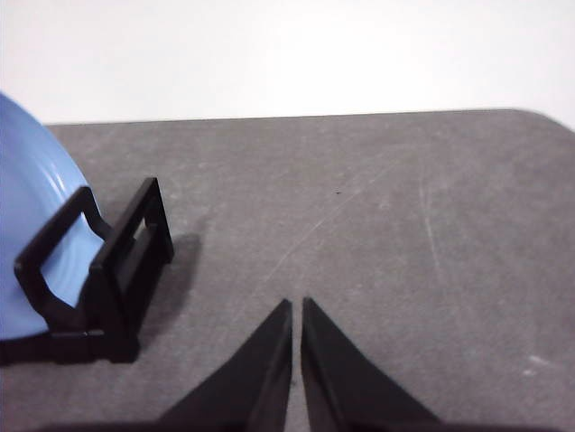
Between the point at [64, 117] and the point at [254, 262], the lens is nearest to the point at [254, 262].
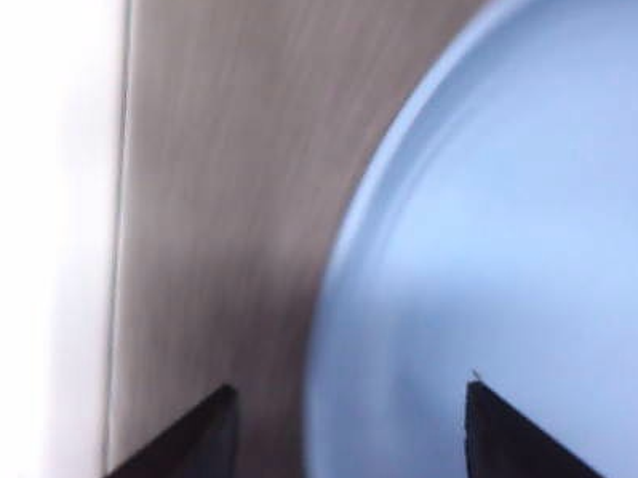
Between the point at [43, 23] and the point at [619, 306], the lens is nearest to the point at [43, 23].
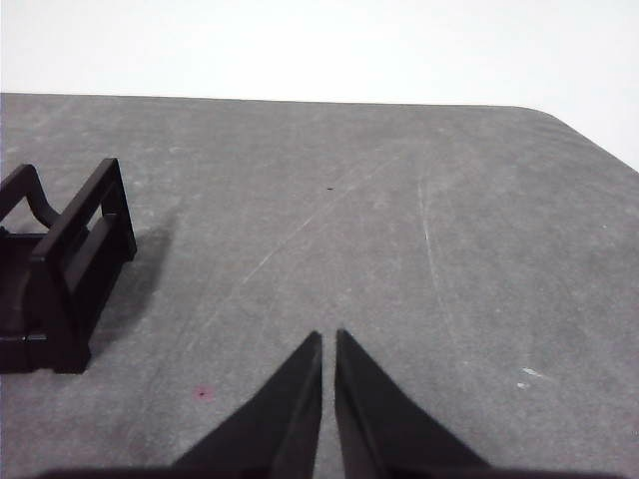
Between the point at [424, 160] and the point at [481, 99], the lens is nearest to the point at [424, 160].
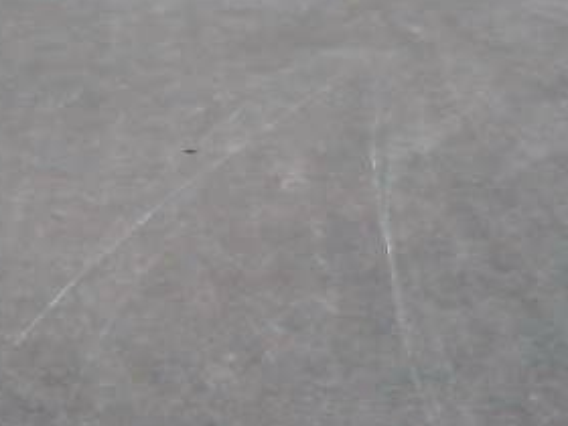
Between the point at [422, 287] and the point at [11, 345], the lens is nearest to the point at [11, 345].
